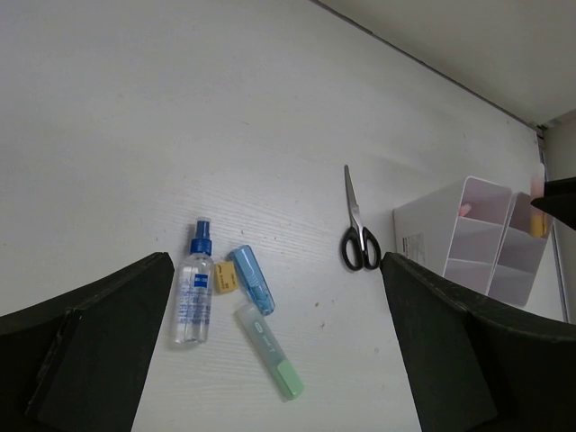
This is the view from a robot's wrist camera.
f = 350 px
- how far is the boxes at <468, 236> in front of gripper along the direction its pointing
Roughly is fine.
- 218mm
- Forward gap along the gripper's axis between gripper tips and the blue marker at <253, 280>? Roughly is fine.
- 118mm
- How far in the gripper's pointing direction does the bottle at <193, 290> lie beyond the fingertips? Roughly is fine.
- 86mm
